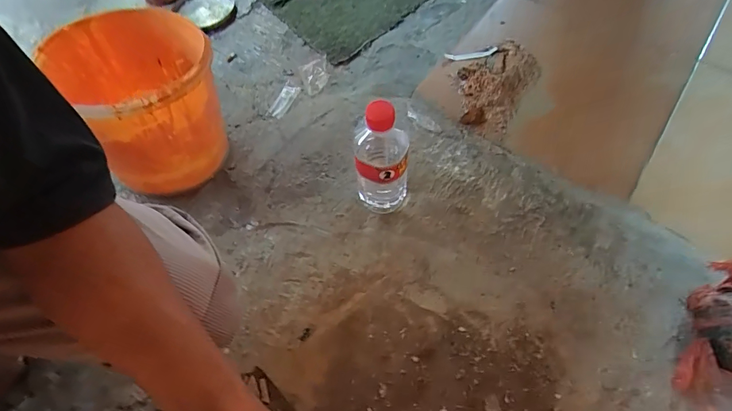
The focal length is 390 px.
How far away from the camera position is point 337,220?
22.72 inches

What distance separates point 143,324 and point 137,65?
0.512 m

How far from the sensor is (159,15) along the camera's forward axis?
58.6 cm

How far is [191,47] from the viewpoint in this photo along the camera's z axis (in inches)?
23.63

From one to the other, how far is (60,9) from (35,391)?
102.0cm

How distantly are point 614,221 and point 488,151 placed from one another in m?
0.211

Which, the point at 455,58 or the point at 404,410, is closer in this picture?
the point at 404,410

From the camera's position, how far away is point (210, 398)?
0.865 feet

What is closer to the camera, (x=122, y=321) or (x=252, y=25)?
(x=122, y=321)

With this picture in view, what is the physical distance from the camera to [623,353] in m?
0.466

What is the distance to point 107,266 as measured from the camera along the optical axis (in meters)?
0.269

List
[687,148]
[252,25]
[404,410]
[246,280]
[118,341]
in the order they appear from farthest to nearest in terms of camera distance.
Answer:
[252,25] > [687,148] > [246,280] > [404,410] > [118,341]

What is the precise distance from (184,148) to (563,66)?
0.651 meters

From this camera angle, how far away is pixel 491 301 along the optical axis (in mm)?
500

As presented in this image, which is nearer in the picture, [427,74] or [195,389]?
[195,389]

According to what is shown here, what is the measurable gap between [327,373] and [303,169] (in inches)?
11.89

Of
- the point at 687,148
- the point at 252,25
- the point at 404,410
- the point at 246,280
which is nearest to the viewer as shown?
the point at 404,410

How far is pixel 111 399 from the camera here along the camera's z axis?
0.484m

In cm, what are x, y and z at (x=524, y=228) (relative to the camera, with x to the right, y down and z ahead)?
(22.4, 3.2, 55.7)

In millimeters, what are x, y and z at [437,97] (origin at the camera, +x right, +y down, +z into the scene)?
(135, -203, 745)

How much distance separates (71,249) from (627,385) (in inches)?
21.87

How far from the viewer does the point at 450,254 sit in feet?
1.749

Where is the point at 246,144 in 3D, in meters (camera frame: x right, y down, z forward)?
(-0.212, -0.107, 0.698)
